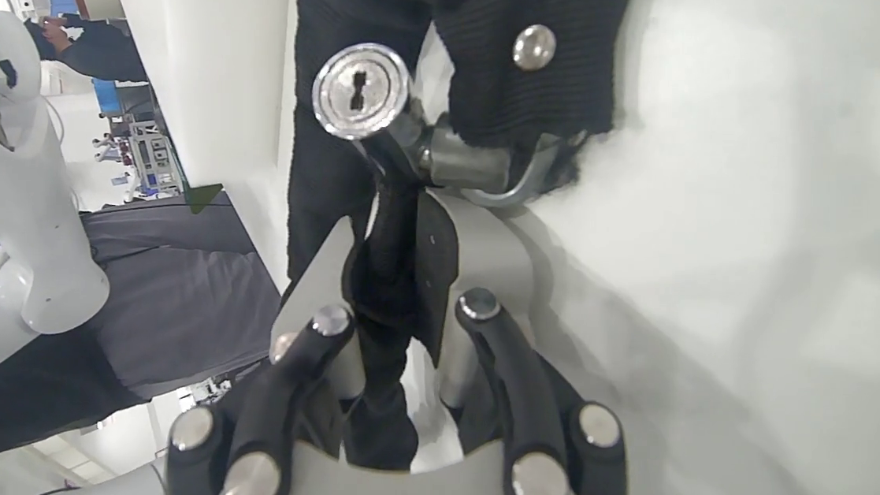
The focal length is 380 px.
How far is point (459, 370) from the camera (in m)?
0.080
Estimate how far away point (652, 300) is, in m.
0.073
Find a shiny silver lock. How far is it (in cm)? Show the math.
Position in the image: (363, 87)
Edge pixels: (324, 127), (396, 54)
Span in the image = sqrt((396 - 324)^2 + (127 - 54)^2) = 103 px
Physical span ≈ 2.4 cm
Distance from the camera = focal length * physical span / span in the image = 380 * 2.4 / 103 = 8.9 cm
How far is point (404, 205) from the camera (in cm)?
11.0
